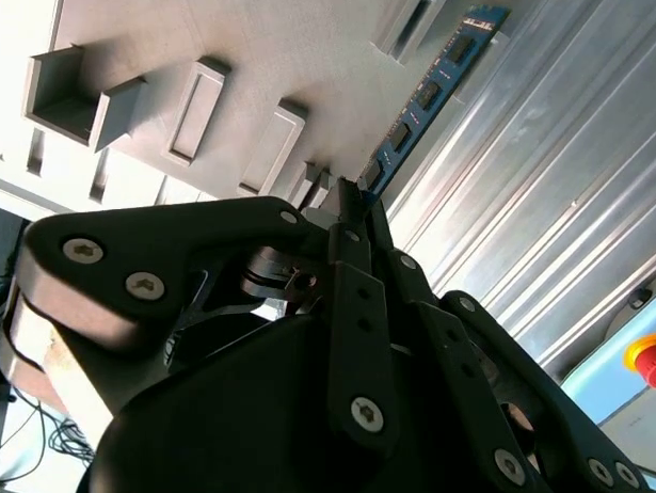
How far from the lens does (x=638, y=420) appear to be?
337 mm

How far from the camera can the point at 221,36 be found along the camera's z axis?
21.7 cm

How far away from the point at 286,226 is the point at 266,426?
0.058m

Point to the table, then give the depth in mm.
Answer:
(539, 201), 272 mm

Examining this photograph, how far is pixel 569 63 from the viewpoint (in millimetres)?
228

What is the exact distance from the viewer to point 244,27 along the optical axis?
0.215 meters

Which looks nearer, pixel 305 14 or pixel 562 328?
pixel 305 14

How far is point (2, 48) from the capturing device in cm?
22.6

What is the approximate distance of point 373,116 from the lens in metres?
0.240

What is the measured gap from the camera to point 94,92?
0.768ft

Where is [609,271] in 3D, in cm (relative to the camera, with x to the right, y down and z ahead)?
(20.1, 1.8, 30.0)

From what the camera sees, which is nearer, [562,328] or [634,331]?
[634,331]

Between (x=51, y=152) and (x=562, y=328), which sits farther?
(x=562, y=328)

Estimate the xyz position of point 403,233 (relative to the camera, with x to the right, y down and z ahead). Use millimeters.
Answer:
(51, -9, 286)

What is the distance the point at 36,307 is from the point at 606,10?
275 millimetres

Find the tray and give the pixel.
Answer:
(252, 51)

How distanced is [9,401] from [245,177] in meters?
1.808

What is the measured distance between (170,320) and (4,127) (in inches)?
10.22

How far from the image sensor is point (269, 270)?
0.371 feet
